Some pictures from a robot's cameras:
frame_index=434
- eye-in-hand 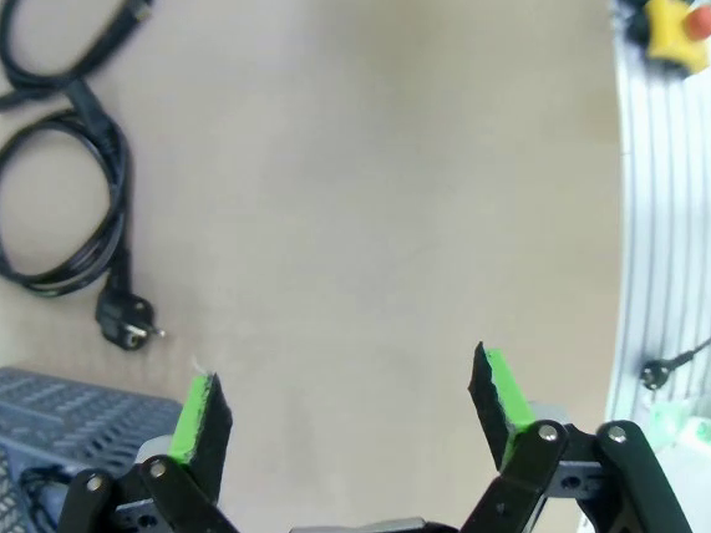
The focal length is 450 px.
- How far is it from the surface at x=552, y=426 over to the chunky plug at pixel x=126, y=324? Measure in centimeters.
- 25.9 centimetres
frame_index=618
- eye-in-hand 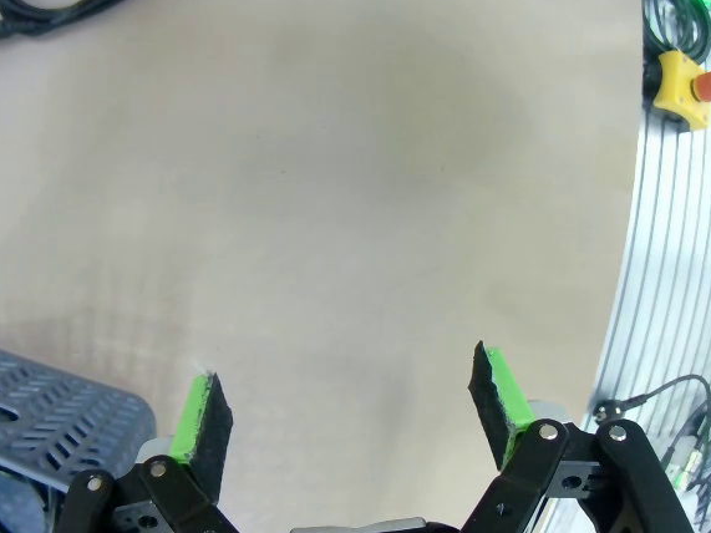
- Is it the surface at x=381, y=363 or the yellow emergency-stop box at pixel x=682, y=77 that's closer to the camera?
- the surface at x=381, y=363
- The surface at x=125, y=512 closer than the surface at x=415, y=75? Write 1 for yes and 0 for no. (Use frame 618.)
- 1
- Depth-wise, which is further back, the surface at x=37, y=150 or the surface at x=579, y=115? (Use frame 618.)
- the surface at x=579, y=115
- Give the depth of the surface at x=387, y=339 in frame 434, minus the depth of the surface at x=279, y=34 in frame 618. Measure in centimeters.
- 4.5 centimetres
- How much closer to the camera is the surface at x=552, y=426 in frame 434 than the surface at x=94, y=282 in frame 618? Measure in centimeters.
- 15.7 centimetres
